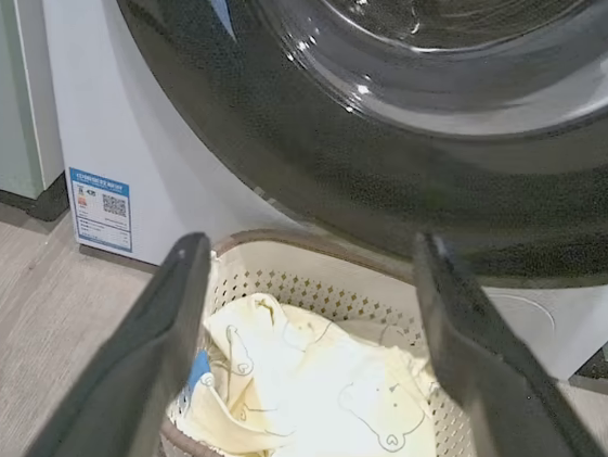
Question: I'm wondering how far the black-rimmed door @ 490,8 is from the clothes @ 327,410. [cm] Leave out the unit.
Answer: 35.6

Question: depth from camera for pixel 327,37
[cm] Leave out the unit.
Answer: 41.3

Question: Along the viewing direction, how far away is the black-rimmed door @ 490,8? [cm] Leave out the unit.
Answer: 38.0

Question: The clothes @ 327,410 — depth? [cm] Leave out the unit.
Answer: 47.3

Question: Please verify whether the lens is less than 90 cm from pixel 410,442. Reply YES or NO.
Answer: YES

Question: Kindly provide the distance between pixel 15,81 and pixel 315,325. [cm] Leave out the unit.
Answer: 37.4

